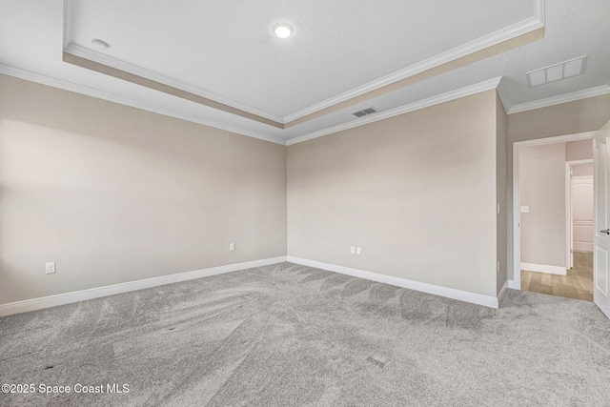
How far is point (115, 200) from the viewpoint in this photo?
3.31 meters

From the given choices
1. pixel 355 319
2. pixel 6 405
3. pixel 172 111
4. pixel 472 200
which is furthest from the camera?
pixel 172 111

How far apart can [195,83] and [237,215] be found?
2306 mm

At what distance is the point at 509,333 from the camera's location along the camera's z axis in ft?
7.50

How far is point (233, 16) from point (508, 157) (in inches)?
159

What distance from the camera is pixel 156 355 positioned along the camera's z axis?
1.95 meters

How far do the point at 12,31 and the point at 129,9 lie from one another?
110 centimetres

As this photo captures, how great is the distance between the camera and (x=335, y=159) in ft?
15.1

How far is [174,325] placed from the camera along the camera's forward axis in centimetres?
245

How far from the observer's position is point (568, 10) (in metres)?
1.86

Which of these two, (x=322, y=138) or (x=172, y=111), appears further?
(x=322, y=138)

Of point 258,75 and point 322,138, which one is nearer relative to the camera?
point 258,75

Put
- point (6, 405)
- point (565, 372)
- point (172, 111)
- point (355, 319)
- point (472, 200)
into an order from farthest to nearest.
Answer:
point (172, 111), point (472, 200), point (355, 319), point (565, 372), point (6, 405)

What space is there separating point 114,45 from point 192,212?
235 centimetres

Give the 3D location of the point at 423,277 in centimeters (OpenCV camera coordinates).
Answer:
(168, 105, 343)

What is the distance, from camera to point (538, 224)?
450 centimetres

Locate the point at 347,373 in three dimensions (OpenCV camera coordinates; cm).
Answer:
(30, 121, 173)

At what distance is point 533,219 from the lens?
456 cm

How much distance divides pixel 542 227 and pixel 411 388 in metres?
4.73

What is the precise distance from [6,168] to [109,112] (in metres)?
1.22

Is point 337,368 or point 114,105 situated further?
point 114,105

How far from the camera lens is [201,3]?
2004mm

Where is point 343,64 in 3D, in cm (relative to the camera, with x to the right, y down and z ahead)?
(46, -165, 287)
